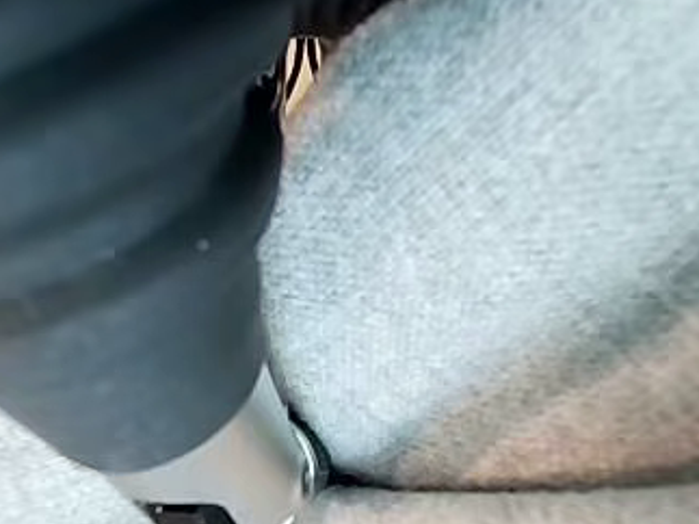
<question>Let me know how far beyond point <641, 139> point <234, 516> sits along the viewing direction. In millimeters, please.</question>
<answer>21 millimeters</answer>
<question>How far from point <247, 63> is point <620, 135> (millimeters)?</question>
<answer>40 millimeters</answer>
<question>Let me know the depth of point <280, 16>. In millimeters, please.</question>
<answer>51 millimeters</answer>
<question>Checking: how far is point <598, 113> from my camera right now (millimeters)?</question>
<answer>69 millimeters</answer>
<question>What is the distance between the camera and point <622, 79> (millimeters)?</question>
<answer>67 millimeters</answer>
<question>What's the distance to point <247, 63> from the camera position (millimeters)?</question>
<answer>50 millimeters</answer>
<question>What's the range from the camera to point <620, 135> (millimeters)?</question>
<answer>69 millimeters</answer>
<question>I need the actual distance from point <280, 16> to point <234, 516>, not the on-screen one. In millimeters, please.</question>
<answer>68 millimeters</answer>
